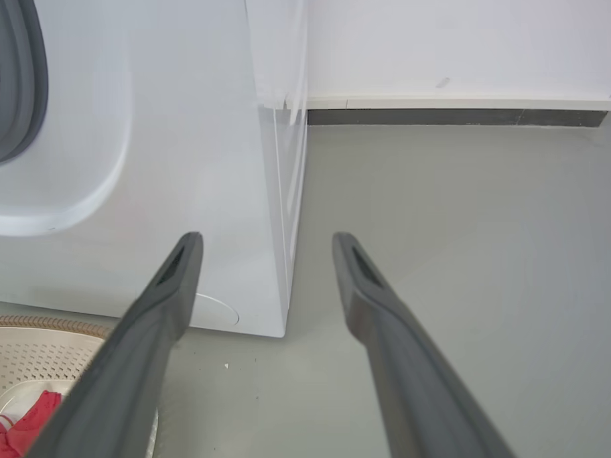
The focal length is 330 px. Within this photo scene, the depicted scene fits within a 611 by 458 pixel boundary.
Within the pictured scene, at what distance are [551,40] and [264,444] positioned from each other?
89.0cm

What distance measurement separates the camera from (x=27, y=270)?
37.8 cm

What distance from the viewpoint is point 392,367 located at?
7.1 centimetres

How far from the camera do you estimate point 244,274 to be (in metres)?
0.338

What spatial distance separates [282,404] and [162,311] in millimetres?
412

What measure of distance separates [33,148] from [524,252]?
70.1 centimetres

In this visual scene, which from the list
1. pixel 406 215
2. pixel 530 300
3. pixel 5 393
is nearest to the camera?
pixel 5 393

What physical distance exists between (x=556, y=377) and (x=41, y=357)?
0.677m

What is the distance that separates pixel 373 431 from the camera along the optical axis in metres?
0.416

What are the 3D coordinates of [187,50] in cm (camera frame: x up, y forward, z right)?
(9.7, 16.7, -6.3)

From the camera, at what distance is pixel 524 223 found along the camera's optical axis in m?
0.637

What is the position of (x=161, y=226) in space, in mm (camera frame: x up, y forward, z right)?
(2, 285, -132)

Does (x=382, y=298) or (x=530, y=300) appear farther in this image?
(x=530, y=300)

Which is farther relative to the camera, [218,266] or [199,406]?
[199,406]

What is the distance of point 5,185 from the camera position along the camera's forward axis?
0.940ft

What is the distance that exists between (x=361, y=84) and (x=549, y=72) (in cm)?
38.9

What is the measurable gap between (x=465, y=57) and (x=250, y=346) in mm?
725

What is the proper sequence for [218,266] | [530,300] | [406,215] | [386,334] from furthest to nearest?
[406,215], [530,300], [218,266], [386,334]

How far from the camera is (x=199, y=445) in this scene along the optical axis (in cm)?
39.5

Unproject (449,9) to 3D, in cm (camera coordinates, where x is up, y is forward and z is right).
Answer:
(43.2, 66.3, 28.1)

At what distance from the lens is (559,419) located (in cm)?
43.1

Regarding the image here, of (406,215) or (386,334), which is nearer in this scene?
(386,334)

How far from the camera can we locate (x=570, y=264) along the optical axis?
0.582 meters
